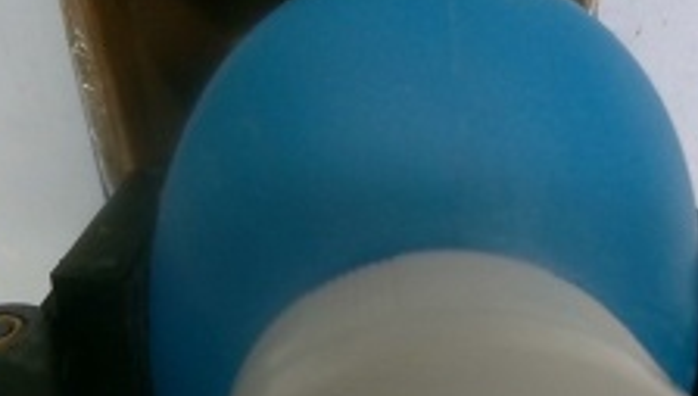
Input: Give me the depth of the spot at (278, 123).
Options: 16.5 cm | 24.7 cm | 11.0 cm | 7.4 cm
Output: 7.4 cm
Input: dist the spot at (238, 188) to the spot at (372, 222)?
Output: 1.5 cm
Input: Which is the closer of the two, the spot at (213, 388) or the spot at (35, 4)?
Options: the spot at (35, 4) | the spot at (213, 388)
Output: the spot at (213, 388)
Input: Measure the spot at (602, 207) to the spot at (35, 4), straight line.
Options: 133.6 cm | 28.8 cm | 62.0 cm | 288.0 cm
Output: 28.8 cm
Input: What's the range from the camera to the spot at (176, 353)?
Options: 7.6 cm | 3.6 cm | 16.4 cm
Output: 7.6 cm
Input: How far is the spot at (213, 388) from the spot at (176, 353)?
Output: 0.7 cm
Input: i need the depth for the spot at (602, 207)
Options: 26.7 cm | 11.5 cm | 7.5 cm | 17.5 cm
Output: 7.5 cm
